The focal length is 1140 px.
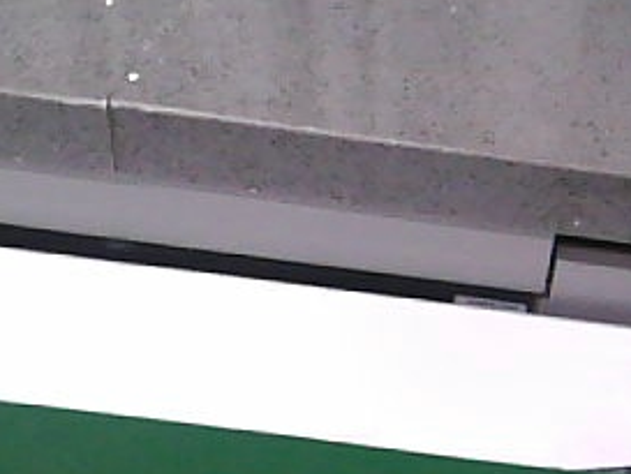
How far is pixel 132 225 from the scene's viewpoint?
610 mm

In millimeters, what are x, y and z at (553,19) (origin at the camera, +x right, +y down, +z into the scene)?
(139, -127, 660)

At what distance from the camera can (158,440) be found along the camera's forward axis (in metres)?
0.413

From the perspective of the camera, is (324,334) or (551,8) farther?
(551,8)

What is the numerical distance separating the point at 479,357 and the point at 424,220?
2.96 inches

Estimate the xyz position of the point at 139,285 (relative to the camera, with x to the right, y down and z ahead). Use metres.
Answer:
(-0.088, 0.025, 0.596)

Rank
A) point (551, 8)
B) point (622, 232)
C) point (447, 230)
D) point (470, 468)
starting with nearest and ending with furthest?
point (470, 468) < point (622, 232) < point (447, 230) < point (551, 8)

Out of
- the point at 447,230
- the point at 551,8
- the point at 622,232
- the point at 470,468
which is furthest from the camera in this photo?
the point at 551,8

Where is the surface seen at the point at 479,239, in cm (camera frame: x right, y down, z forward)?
(8.3, 0.1, 57.5)

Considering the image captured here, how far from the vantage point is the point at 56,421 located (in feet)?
1.378

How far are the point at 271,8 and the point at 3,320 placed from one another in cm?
22.2

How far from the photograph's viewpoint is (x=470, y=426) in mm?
518

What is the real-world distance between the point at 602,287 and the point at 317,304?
0.149 m

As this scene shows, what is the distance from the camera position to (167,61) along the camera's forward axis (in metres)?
0.591

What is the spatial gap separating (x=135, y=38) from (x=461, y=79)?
0.554 ft

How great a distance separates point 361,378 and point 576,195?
135 millimetres

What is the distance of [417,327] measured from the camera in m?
0.576

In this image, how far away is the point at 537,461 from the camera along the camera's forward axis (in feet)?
1.643

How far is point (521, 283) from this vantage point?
1.929 ft

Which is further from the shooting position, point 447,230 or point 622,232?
point 447,230

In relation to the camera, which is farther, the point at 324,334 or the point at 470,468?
the point at 324,334

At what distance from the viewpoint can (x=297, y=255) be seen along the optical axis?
1.976 ft

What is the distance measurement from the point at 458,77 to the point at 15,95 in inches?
8.51
